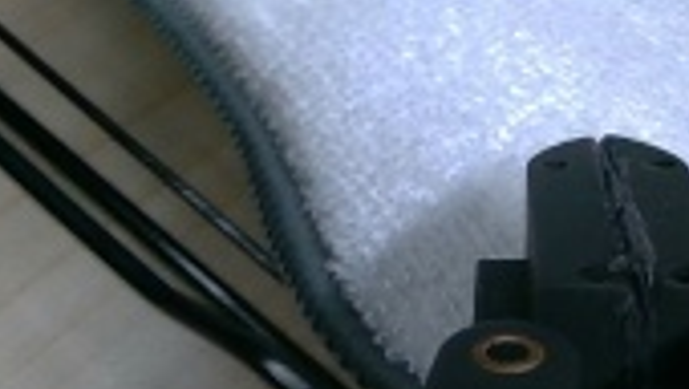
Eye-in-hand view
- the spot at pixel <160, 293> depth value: 4 inches
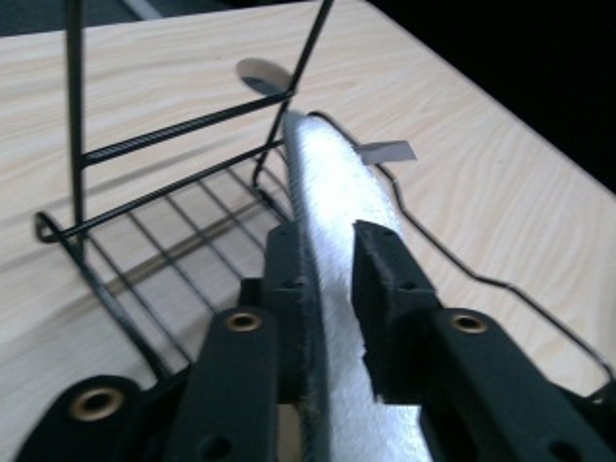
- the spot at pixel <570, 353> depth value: 11 inches
